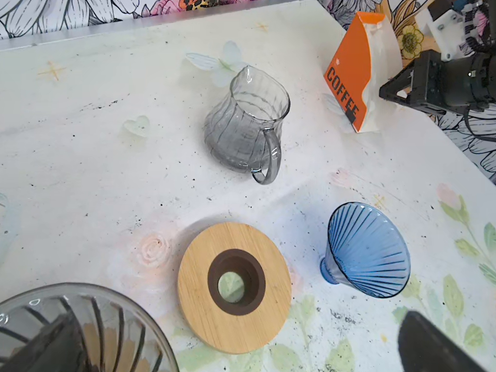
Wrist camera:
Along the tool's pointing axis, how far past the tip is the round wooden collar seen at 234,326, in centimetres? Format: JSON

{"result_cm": 14.5}

